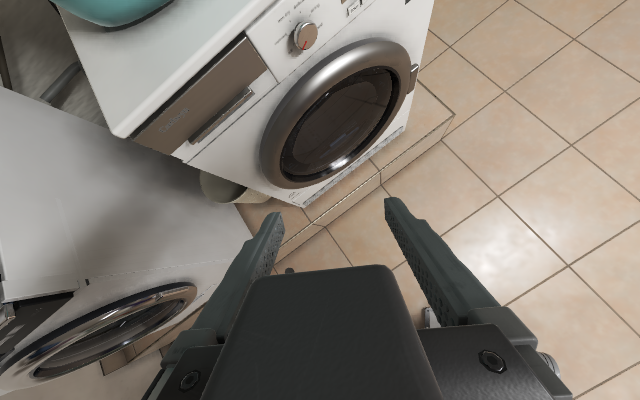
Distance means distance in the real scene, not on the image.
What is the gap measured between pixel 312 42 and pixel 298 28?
0.110ft

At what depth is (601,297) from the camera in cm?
98.5

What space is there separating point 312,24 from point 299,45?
3.2cm

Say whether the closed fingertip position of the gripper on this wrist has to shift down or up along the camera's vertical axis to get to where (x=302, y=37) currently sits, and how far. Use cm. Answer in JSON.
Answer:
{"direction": "up", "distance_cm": 25.3}

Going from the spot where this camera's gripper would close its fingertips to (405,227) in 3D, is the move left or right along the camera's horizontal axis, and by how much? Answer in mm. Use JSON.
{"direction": "right", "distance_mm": 36}

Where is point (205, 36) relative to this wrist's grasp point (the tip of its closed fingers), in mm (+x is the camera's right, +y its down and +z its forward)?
(-161, -227, 131)

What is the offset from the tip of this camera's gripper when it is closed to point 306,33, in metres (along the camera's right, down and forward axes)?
(-0.030, -0.258, 0.168)

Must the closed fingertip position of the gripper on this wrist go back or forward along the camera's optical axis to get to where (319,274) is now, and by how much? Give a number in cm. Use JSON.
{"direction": "back", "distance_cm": 12.0}

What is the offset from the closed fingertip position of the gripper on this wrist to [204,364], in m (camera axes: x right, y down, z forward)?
(-0.038, 0.030, -0.112)

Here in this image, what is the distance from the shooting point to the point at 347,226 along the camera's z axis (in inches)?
51.98

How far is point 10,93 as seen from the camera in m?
0.571

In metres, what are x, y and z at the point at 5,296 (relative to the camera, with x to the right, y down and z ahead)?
(-0.489, 0.150, 0.352)

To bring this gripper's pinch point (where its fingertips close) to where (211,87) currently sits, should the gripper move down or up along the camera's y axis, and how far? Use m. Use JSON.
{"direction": "up", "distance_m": 0.180}

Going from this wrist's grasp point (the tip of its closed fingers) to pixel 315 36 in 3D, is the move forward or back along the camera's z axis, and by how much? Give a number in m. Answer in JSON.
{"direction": "forward", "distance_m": 0.180}

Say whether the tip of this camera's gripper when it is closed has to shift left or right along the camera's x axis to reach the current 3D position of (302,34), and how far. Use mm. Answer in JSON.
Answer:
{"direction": "left", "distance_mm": 35}

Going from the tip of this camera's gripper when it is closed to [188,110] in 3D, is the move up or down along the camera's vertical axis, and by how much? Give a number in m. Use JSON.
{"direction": "up", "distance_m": 0.149}

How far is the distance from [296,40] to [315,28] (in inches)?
1.32

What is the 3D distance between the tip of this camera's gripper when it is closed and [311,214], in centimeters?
94.8

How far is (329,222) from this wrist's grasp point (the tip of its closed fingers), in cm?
116.6

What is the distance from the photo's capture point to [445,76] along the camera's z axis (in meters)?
1.313
